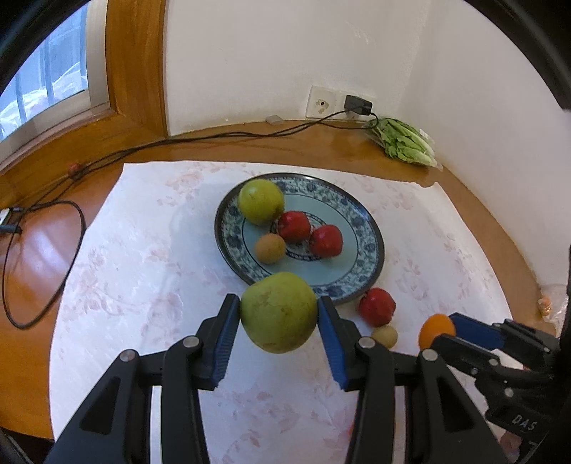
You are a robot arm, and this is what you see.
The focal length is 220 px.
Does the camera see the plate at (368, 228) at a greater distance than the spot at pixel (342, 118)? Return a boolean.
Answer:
False
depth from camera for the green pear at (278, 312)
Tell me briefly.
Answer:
Estimated at 10.2 centimeters.
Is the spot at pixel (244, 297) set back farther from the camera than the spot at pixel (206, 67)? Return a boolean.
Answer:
False
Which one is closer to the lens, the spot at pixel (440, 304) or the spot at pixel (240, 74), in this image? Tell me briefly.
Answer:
The spot at pixel (440, 304) is nearer.
